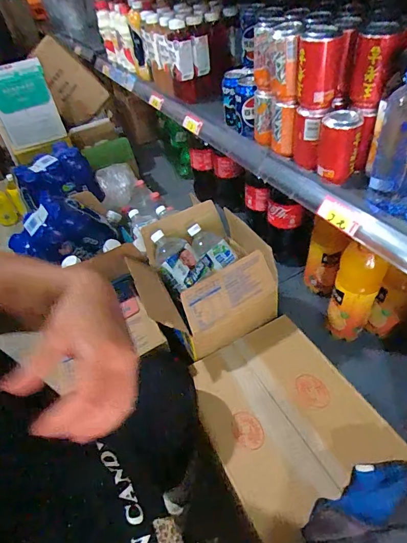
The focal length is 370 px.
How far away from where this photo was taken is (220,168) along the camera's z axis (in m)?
1.312

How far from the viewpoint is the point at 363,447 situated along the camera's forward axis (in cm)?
64.1

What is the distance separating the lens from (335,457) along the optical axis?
638mm

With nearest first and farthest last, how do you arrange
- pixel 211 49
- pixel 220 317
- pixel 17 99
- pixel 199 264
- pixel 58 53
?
pixel 220 317, pixel 199 264, pixel 211 49, pixel 17 99, pixel 58 53

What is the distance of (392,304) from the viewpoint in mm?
847

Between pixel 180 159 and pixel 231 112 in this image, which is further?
pixel 180 159

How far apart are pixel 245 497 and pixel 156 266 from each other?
1.682 feet

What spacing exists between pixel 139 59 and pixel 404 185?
3.395ft

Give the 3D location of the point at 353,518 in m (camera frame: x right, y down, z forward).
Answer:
(0.196, 0.323, 0.484)

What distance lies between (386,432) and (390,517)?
19.9 cm

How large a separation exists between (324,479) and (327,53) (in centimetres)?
68.8

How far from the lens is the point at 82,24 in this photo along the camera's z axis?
1883 millimetres

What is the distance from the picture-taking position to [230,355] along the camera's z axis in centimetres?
81.2

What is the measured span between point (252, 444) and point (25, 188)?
0.857 meters

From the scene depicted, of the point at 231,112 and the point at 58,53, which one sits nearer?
the point at 231,112

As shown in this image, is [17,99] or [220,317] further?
[17,99]

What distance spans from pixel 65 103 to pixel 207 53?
3.201 feet

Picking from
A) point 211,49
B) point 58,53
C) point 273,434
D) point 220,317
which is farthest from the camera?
point 58,53

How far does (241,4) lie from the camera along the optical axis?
3.064 ft

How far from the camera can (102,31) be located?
1.443m

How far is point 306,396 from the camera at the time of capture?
2.333 ft

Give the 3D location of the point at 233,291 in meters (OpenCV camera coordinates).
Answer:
(0.061, 0.040, 0.757)

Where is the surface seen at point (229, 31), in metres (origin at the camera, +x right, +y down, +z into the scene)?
(0.065, -0.608, 0.937)
